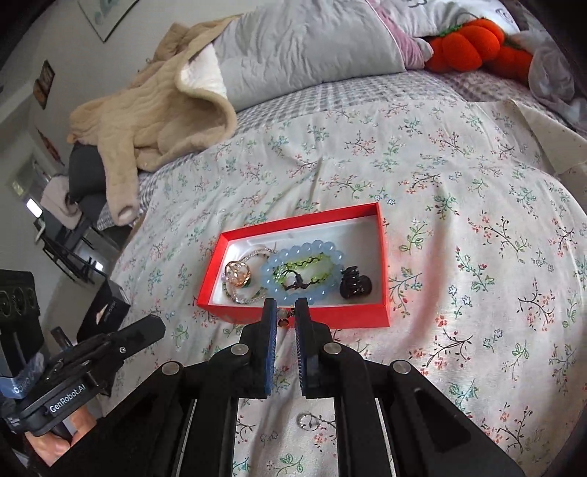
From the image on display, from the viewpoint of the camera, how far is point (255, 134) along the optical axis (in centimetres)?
44.2

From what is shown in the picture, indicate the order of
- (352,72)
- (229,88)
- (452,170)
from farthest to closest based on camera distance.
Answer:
(229,88) > (352,72) > (452,170)

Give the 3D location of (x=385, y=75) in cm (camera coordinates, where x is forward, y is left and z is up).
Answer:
(47.4, -28.9, 51.2)

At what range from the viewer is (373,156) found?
0.329m

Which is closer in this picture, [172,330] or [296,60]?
[172,330]

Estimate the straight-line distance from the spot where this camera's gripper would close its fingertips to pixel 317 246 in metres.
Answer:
0.079

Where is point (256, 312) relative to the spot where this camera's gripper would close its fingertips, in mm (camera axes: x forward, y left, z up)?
(57, 27, -19)

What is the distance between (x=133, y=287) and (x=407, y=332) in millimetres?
467

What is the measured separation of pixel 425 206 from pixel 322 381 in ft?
0.747

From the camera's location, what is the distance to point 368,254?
0.173 meters

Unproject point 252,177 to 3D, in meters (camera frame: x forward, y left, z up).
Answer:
(0.442, 0.070, 0.145)

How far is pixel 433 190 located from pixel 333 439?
278 millimetres

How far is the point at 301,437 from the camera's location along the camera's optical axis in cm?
13.8

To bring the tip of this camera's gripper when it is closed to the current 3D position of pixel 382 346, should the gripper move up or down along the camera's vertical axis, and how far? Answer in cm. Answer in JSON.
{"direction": "down", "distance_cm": 4.5}

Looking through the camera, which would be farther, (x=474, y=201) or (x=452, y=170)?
(x=452, y=170)

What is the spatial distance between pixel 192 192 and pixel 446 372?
1.970 feet

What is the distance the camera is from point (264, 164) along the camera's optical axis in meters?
0.432

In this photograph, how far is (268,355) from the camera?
75 mm

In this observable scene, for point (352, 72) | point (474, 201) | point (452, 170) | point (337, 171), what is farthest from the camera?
point (352, 72)

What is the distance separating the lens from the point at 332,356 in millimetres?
72

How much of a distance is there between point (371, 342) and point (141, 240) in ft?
1.834

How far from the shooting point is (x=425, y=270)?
18.3cm

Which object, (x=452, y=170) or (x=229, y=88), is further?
(x=229, y=88)

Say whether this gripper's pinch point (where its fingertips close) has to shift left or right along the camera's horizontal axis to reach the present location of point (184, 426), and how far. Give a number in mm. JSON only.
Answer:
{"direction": "left", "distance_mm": 33}

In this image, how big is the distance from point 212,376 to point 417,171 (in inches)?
12.37

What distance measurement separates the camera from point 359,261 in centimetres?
17.5

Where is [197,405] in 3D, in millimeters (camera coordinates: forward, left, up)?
(48, 25, -44)
